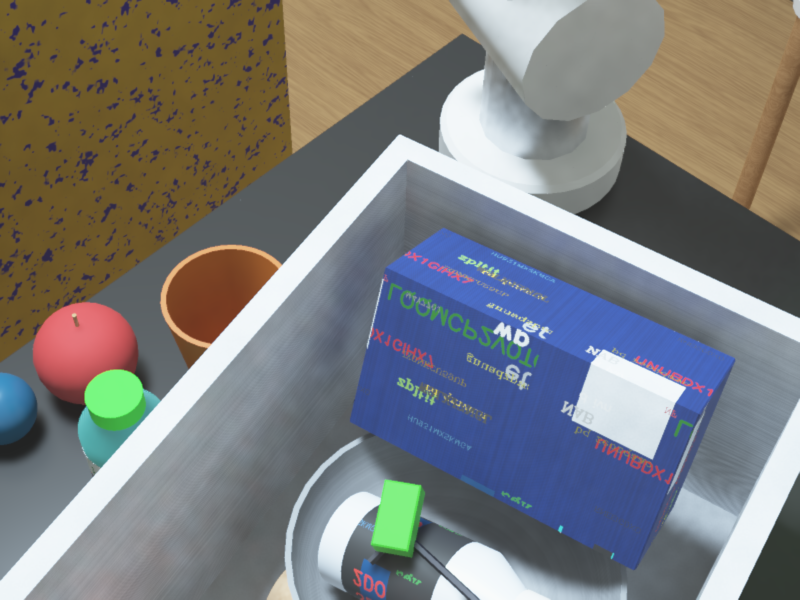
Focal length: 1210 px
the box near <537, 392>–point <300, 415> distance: 16 cm
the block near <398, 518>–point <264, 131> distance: 75 cm
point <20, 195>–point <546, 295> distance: 59 cm
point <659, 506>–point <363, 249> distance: 21 cm
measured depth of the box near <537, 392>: 58 cm
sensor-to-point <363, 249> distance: 65 cm
